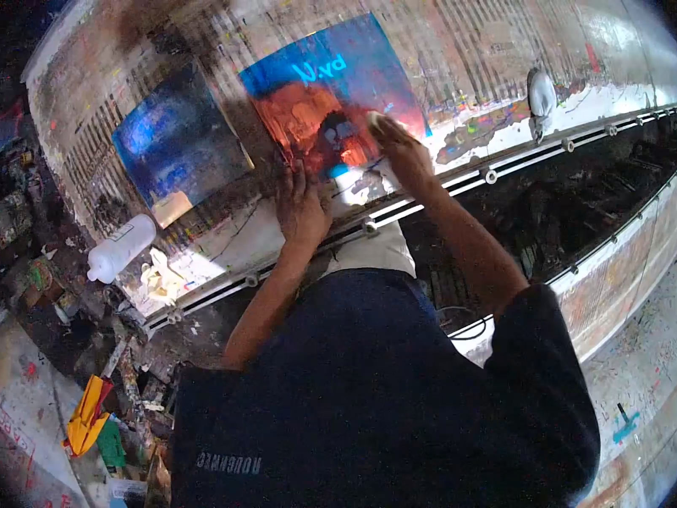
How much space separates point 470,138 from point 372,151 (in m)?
0.226

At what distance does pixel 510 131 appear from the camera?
0.470 m

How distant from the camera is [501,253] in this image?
1.086ft

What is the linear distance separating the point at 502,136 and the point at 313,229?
0.492m

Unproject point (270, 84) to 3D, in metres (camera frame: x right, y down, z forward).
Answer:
(-0.135, -0.335, 0.422)

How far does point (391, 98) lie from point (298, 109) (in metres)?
0.184

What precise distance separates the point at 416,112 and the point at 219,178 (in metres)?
0.437

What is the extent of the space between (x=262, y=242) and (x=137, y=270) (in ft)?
1.373

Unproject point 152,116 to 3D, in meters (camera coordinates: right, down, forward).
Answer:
(-0.418, -0.312, 0.413)

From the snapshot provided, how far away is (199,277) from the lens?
0.627m

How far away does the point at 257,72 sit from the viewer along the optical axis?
405 millimetres

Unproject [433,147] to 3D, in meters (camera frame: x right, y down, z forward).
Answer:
(0.202, -0.228, 0.495)

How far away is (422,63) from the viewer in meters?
0.403

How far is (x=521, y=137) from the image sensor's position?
1.525 ft

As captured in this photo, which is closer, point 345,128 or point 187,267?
point 345,128

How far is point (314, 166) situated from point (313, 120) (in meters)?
0.097

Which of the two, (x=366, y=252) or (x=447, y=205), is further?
(x=366, y=252)

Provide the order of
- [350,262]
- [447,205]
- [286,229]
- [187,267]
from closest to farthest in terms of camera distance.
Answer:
[447,205], [286,229], [350,262], [187,267]

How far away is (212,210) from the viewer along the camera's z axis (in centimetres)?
54.4

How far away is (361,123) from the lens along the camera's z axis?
0.469 m

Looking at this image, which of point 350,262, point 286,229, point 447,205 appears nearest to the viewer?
point 447,205

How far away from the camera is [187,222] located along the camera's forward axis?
0.552 meters
